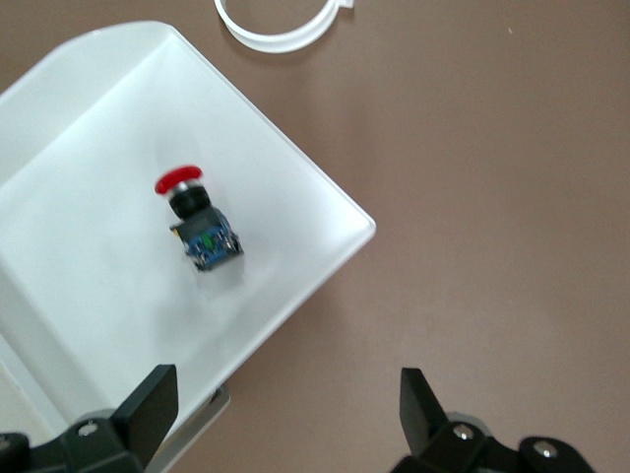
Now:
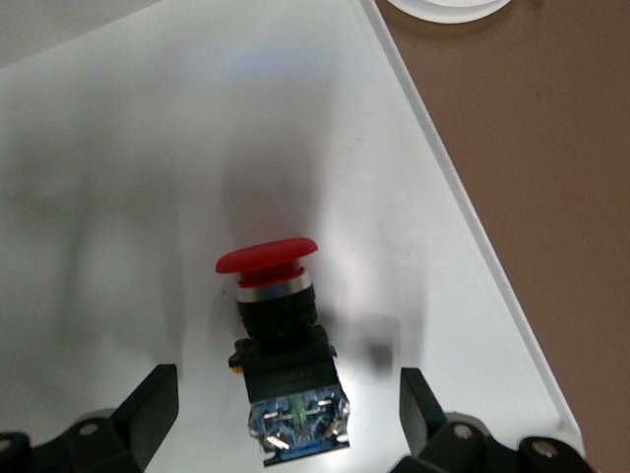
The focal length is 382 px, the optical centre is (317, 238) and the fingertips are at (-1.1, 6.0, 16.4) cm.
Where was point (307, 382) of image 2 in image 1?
[207, 225]
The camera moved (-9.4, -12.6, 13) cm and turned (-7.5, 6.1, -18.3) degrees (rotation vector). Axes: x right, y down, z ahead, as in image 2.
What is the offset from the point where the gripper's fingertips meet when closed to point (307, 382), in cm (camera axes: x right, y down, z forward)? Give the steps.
Match in image 1: (207, 225)
Lens distortion: small
With the camera's turn undone = (207, 225) rotated by (7.5, -6.1, 18.3) degrees = (178, 131)
Disparity in y = 131 - 382 = -251 px
Pixels from centre = 131 - 238 = -107 px
Depth = (focal length * move down - pixels from centre * move ahead) / disparity = (382 * (-12.6) - (-107) * 13) / (-251) = (-4813.2 - (-1391)) / (-251) = -3422.2 / (-251) = 13.6 cm
Right of the camera = (x - centre x) * depth / focal length = (307 - 317) * 13.6 / 382 = -0.4 cm
Down from the camera = (y - centre y) * depth / focal length = (382 - 238) * 13.6 / 382 = 5.1 cm
From the fingertips = (right, down, depth) - fingertips = (-0.4, 5.1, 13.6) - (-1.1, 6.0, 16.4) = (0.7, -0.9, -2.8) cm
Is that point where the fingertips would close? maybe
